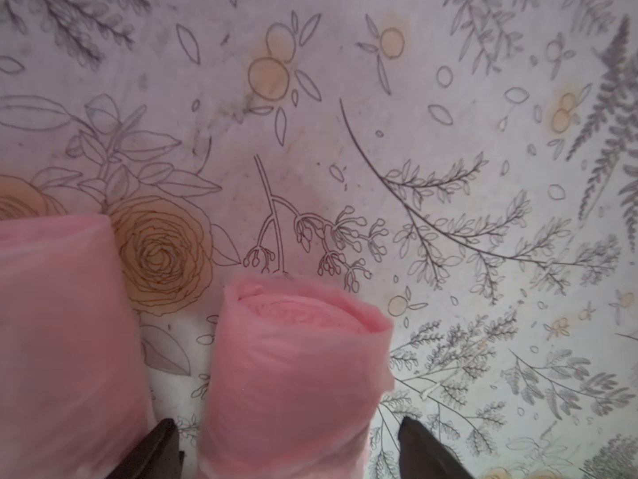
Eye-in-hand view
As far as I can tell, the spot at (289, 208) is 10.4 centimeters from the camera.
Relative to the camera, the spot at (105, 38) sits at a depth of 7.9 centimeters.
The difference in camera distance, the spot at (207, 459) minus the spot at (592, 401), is -9.3 centimeters.
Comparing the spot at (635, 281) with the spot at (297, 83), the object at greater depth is the spot at (635, 281).
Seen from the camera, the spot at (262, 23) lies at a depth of 9.0 centimeters.
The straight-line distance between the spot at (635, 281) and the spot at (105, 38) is 24.3 centimeters.
